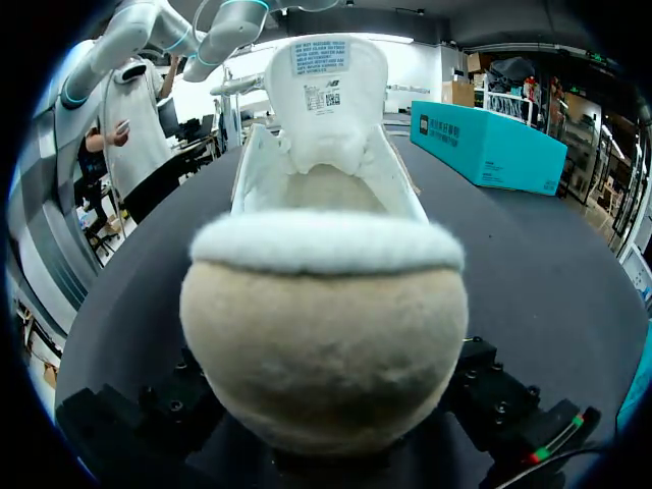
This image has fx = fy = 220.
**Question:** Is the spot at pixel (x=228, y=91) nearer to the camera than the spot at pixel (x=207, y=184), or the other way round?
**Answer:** the spot at pixel (x=207, y=184)

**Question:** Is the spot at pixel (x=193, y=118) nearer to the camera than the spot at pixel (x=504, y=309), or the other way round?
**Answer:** the spot at pixel (x=504, y=309)

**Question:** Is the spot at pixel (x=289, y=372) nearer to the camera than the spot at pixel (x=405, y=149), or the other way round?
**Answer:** the spot at pixel (x=289, y=372)

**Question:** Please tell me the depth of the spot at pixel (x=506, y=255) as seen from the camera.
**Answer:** 17.9 centimetres

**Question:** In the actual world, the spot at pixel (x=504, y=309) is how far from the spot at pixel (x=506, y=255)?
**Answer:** 7.8 centimetres

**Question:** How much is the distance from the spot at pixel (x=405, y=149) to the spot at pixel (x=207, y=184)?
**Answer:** 49.5 centimetres

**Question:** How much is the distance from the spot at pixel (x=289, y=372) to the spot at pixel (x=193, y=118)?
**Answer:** 434.2 centimetres

